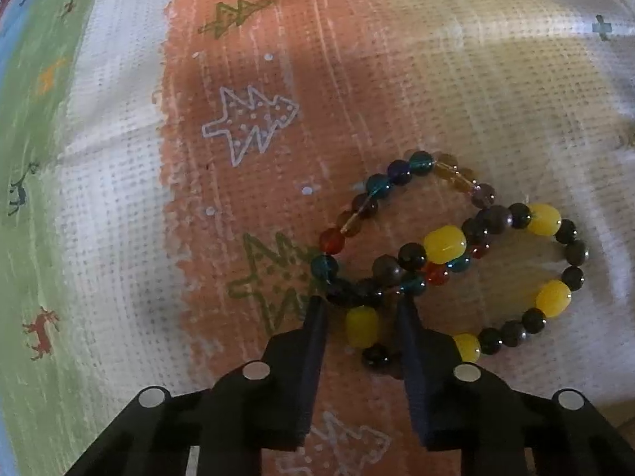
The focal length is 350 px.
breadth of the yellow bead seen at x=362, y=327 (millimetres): 12
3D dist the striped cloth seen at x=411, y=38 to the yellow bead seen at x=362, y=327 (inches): 4.8
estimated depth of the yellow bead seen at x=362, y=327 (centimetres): 11.0
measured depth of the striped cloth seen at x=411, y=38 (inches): 5.5
